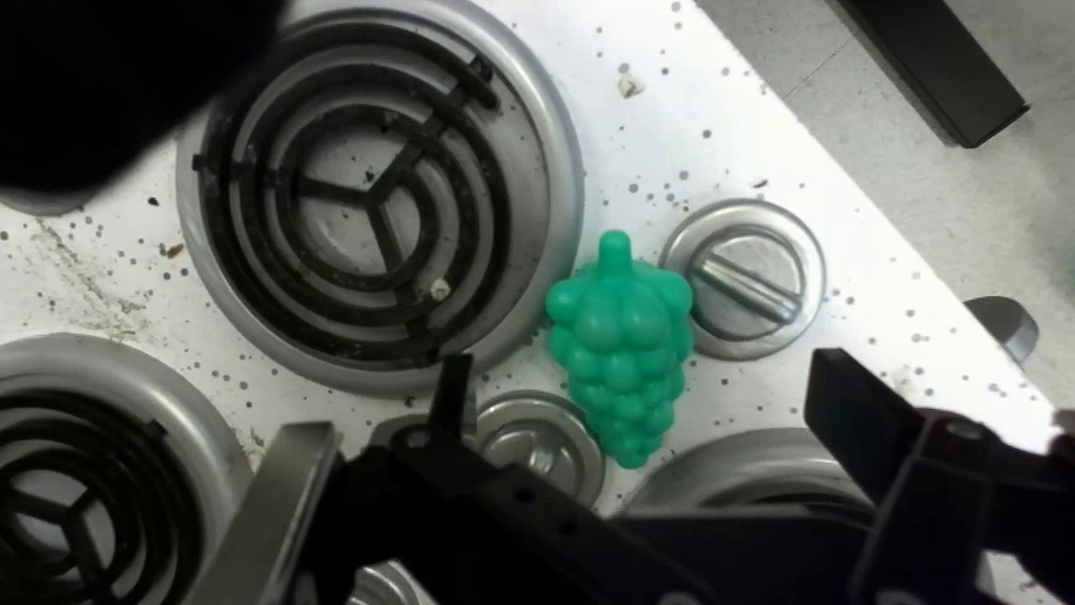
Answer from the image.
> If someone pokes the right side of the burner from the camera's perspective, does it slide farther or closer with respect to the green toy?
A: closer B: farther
B
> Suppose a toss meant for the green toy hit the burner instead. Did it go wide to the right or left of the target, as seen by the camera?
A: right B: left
B
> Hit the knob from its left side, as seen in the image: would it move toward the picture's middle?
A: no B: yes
A
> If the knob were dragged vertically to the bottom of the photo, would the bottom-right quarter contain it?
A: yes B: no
A
